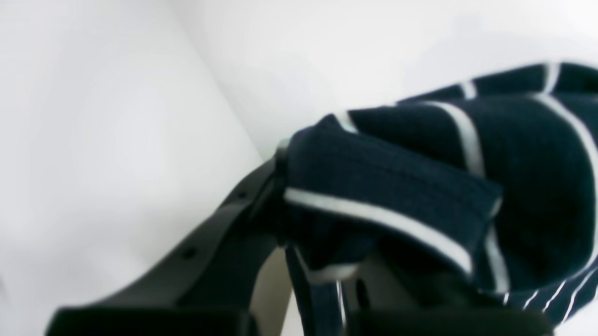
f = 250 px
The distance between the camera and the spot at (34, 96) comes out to 349 millimeters.
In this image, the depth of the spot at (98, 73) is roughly 423 millimeters.
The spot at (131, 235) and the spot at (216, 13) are 496 millimeters apart.
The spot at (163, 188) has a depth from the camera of 491 millimeters.
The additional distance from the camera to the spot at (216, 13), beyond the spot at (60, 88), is 194 millimeters.
